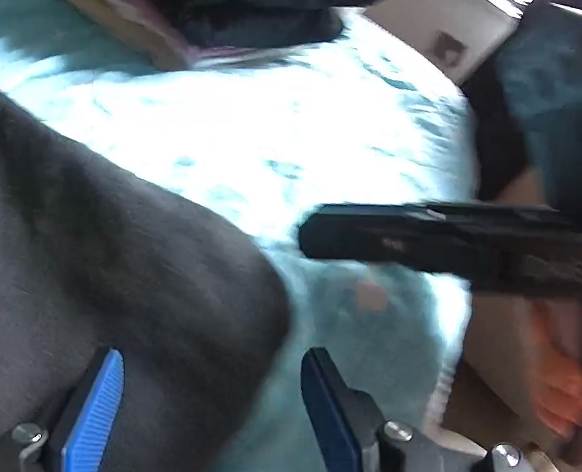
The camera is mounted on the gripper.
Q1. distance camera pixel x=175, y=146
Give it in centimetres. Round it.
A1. Roughly 20 cm.

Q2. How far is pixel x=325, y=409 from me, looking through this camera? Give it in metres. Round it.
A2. I'd estimate 0.10 m.

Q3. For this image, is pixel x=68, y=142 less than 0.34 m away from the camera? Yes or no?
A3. Yes.

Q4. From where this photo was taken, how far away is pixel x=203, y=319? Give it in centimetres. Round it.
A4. It's about 15 cm away.

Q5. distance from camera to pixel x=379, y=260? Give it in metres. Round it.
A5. Around 0.15 m.

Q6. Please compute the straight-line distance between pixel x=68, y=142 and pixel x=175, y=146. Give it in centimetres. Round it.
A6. About 6 cm apart.

